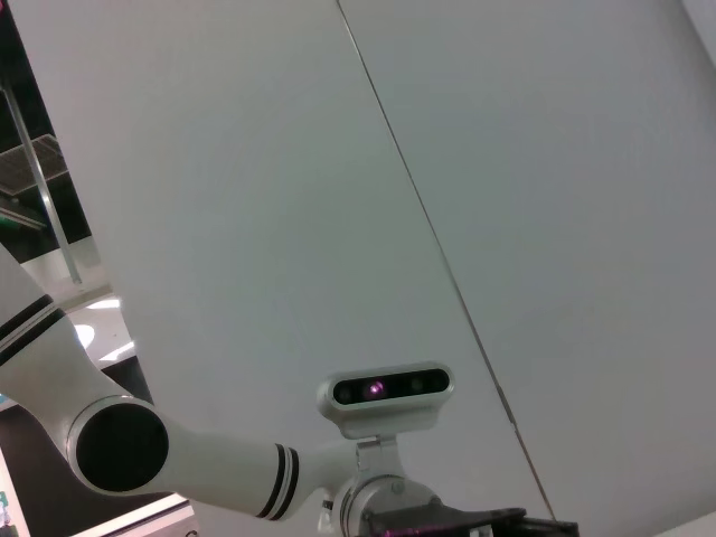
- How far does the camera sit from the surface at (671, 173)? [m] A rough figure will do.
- About 0.83 m.
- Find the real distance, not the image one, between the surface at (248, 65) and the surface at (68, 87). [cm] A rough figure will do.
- About 23 cm.
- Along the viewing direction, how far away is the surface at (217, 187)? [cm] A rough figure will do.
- About 86 cm.
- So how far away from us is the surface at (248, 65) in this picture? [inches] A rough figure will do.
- About 34 in.
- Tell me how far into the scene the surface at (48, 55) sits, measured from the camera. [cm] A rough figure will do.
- About 88 cm.
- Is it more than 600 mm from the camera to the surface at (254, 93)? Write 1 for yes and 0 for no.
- 1
